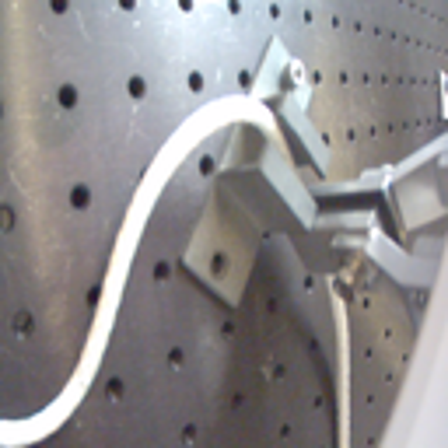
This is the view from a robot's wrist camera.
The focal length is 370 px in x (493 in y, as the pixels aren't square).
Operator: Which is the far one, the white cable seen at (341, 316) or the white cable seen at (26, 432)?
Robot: the white cable seen at (341, 316)
